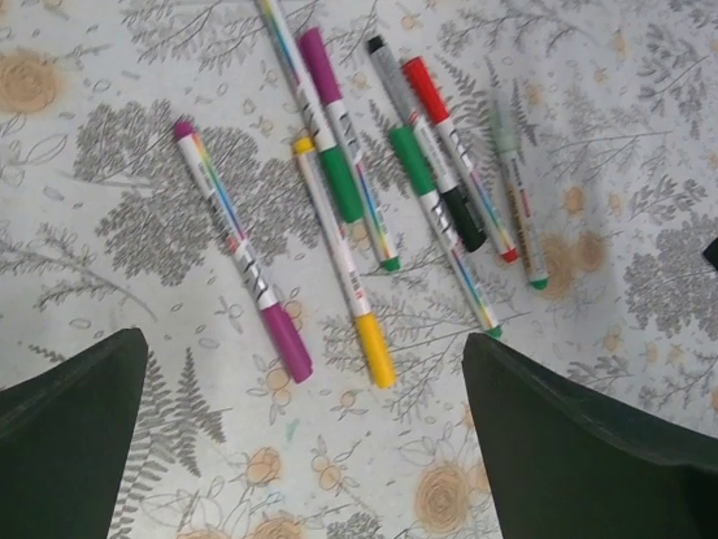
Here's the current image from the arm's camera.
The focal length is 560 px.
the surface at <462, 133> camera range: 36.6 centimetres
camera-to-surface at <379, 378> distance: 30.7 centimetres
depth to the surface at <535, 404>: 10.6 centimetres
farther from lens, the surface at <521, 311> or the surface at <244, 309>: the surface at <521, 311>
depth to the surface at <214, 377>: 26.8 centimetres
